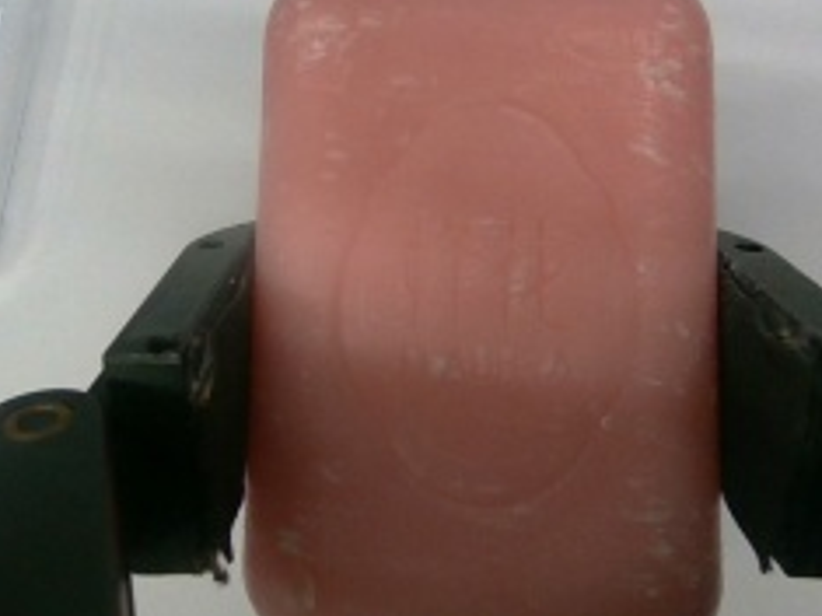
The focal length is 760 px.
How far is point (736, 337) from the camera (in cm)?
8.1
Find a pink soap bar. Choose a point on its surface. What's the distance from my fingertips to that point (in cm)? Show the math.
Where the fingertips would meet: at (454, 292), depth ≈ 11.2 cm
Pink soap bar: at (484, 519), depth ≈ 7.9 cm
Forward = object depth - fingertip depth = 7.9 - 11.2 = -3.3 cm
Right of the fingertips ≈ 0.1 cm
Down from the fingertips ≈ 2.2 cm
Distance = √(forward² + right² + down²) = √((-3.3)² + 0.1² + 2.2²) = 4.0 cm
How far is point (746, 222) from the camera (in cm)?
21.2
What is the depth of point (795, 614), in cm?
19.4
